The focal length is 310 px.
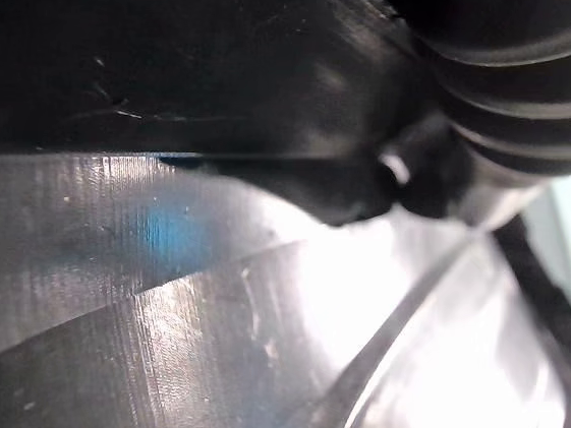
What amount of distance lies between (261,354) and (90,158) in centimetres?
6.8

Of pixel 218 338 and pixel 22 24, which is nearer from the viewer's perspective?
pixel 22 24

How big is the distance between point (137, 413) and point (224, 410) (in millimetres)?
22

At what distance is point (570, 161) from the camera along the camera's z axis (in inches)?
2.81

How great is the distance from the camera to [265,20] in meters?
0.067

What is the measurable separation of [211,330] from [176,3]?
7.1 cm

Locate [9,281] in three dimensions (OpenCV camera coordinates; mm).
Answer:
(-49, 12, 55)

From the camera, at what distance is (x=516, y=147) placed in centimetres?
7.5

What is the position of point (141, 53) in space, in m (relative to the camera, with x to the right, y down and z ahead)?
(-0.027, -0.030, 0.059)

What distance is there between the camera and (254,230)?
0.309ft

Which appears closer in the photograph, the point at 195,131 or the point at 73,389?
the point at 73,389

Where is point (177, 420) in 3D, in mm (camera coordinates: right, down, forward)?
(-24, 47, 67)

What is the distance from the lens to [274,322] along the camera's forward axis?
9.6cm

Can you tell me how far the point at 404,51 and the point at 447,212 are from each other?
0.237 ft

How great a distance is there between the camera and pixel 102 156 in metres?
0.070

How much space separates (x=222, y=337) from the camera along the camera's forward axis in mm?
81

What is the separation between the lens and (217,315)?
0.266 feet

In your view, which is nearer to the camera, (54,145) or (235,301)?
(54,145)

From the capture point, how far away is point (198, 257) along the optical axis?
80 mm

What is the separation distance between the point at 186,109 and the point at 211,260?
0.038 meters
